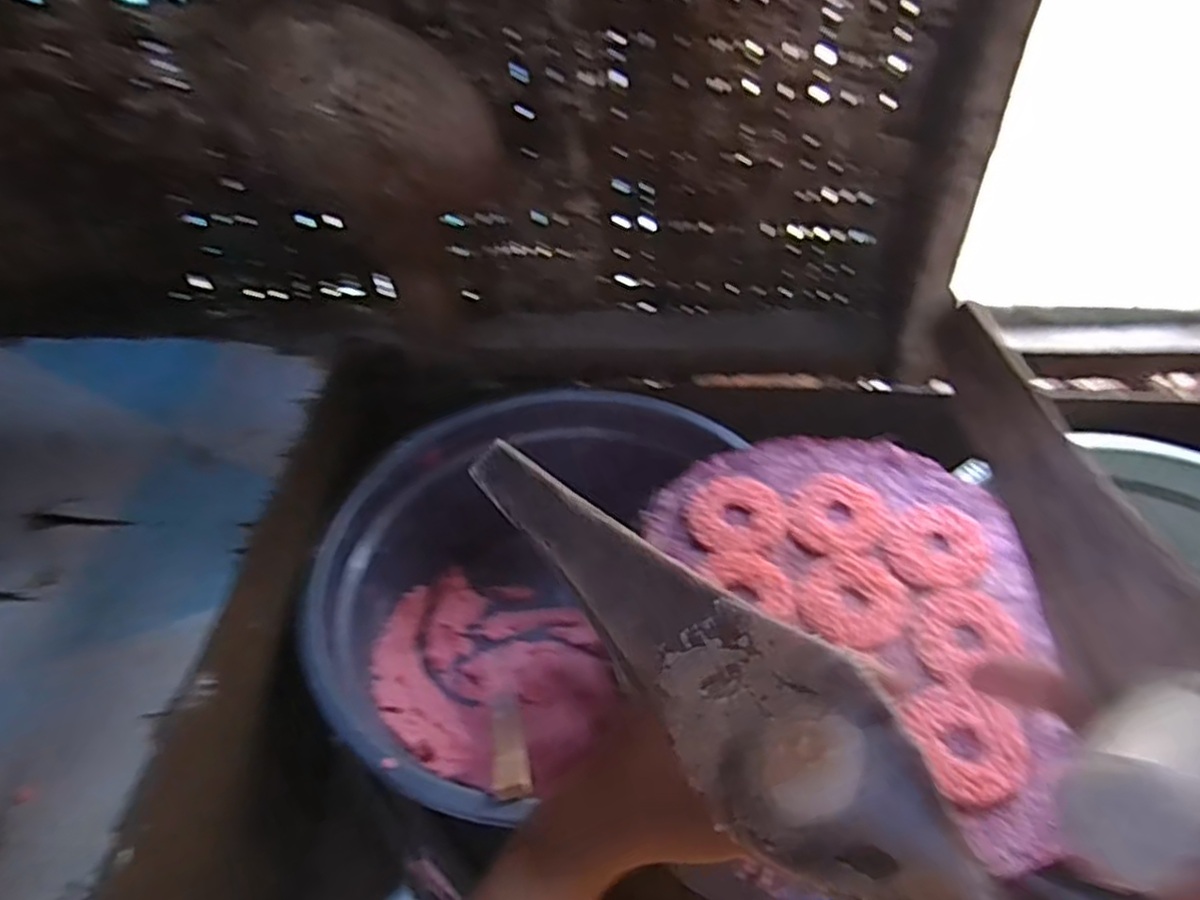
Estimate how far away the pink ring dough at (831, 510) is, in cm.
60.1
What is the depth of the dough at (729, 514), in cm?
59.8
